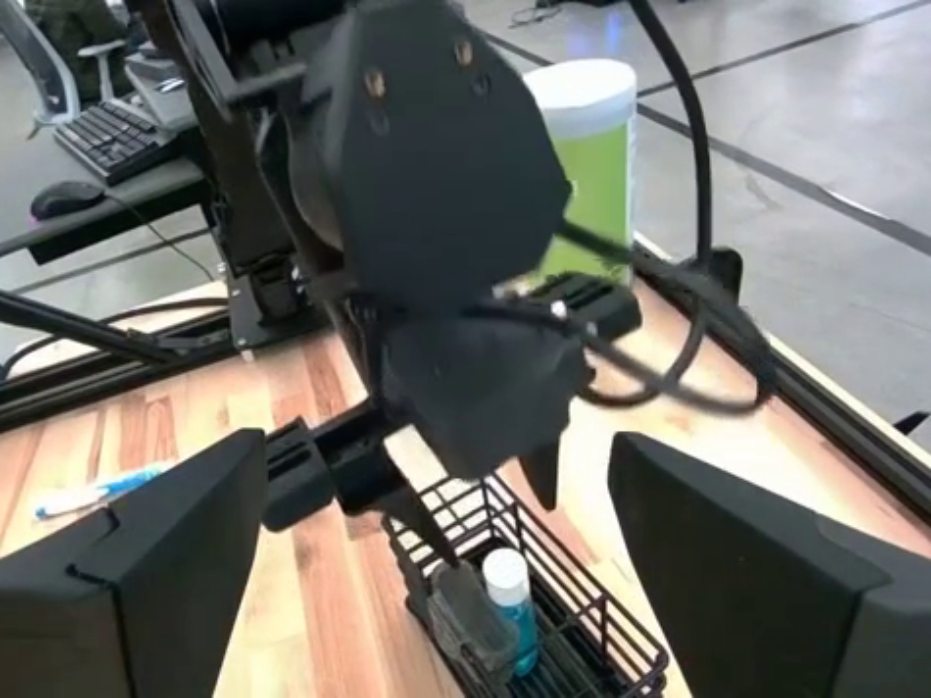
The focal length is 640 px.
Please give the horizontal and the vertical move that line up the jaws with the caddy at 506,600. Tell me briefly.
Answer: Roughly 55 mm right and 182 mm down.
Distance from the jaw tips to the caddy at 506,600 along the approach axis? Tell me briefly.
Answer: Estimated 166 mm.
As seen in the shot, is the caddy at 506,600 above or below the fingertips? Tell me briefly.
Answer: The caddy at 506,600 appears below the fingertips in the shot.
